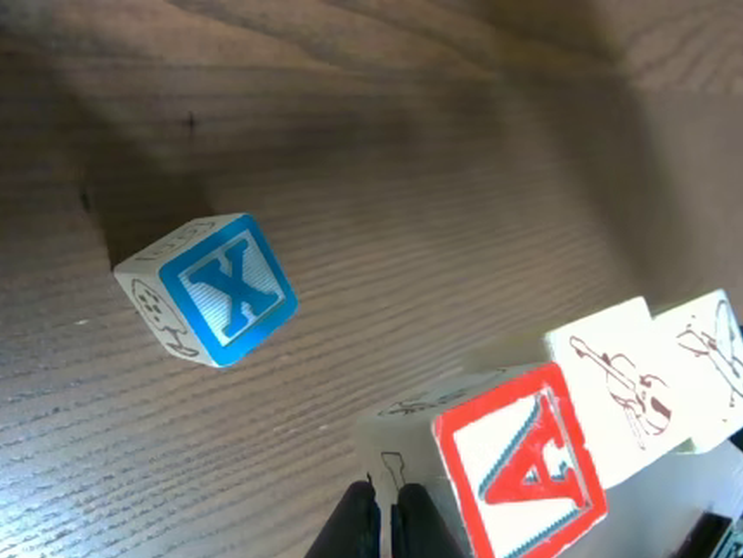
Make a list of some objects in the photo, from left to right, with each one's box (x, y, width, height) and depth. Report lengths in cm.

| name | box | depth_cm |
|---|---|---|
| white toy block | [114, 215, 184, 152] | 13.9 |
| white toy block | [464, 298, 227, 191] | 12.0 |

